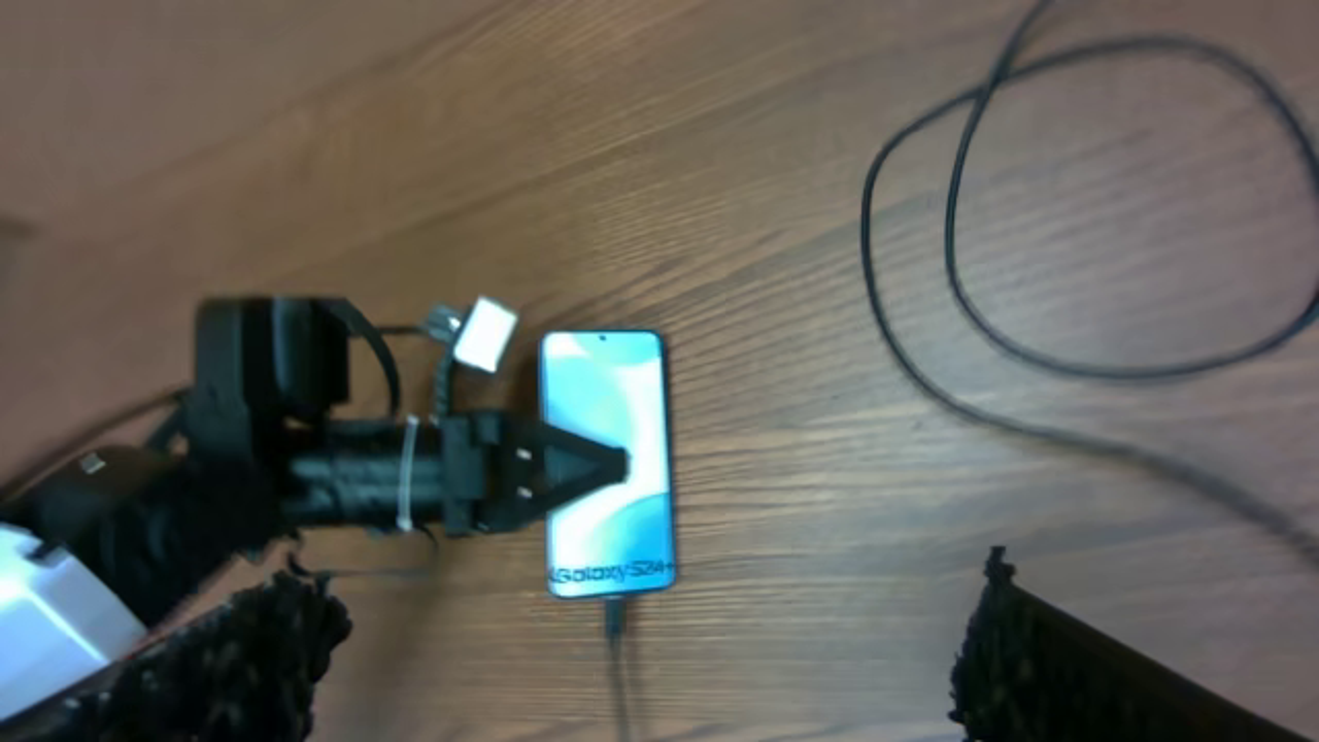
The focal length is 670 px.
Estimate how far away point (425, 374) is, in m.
0.513
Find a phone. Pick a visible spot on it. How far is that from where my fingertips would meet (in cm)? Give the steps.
Where the fingertips would meet: pixel (652, 613), depth ≈ 9.5 cm
Phone: pixel (602, 363), depth ≈ 42.8 cm
Ahead = object depth − fingertip depth = 42.8 − 9.5 = 33.3 cm
Right of the fingertips ≈ -3.2 cm
Down from the fingertips ≈ -3.7 cm
Total distance = √(ahead² + right² + down²) = √(33.3² + (-3.2)² + (-3.7)²) = 33.7 cm
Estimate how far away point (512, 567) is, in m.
0.455
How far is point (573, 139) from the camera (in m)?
0.490
